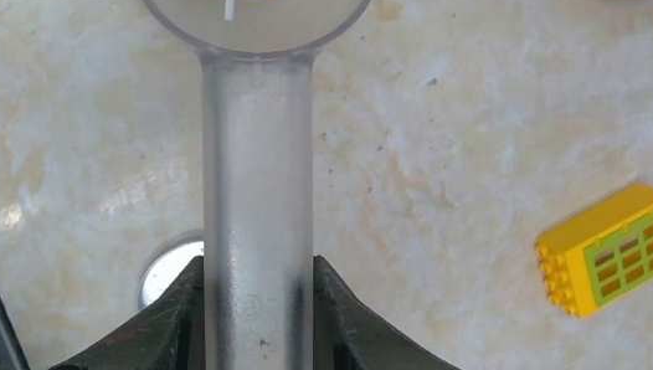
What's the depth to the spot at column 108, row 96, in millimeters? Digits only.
303

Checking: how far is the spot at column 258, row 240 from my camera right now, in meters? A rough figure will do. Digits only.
0.13

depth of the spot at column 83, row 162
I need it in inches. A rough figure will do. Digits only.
12

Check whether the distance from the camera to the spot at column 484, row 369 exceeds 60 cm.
nope

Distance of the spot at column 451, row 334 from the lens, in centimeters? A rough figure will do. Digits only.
43

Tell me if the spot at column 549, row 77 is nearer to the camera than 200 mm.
nope

